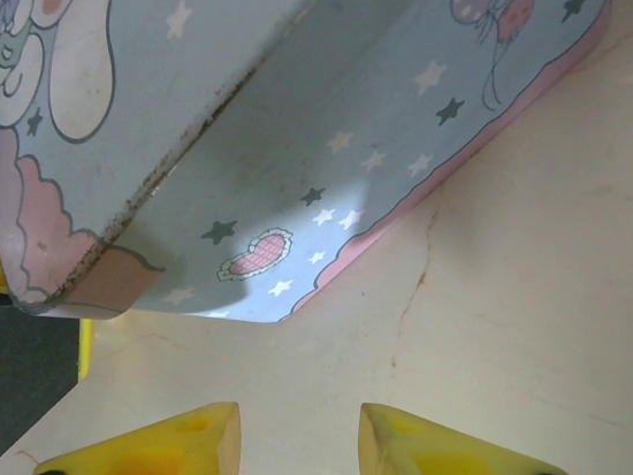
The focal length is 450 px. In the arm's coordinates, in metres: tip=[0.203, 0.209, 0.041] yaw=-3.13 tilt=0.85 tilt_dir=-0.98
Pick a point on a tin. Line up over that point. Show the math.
Tin: pixel (307, 125)
Going straight down, the gripper lands at: (363, 410)
Error right in the picture ≈ 0.018 m, after correcting for the viewing angle (in raw pixels, the point is left of the landing spot)
Error up in the picture ≈ 0.051 m
Picture right, in the arm's axes = (cos(yaw), sin(yaw)) = (cos(-3.13), sin(-3.13)) = (-1.000, -0.012)
Picture up, in the arm's axes = (-sin(yaw), cos(yaw)) = (0.012, -1.000)
Move = error right × picture right + error up × picture up = 0.018 × (-1.000, -0.012) + 0.051 × (0.012, -1.000) = (-0.017, -0.051) m
New position = tip + move = (0.203, 0.209) + (-0.017, -0.051) = (0.186, 0.158) m
Length of the move = √((-0.017)² + (-0.051)²) = 0.054 m
Already lined up (within 0.02 m)? 0.054 ≥ 0.02, so no
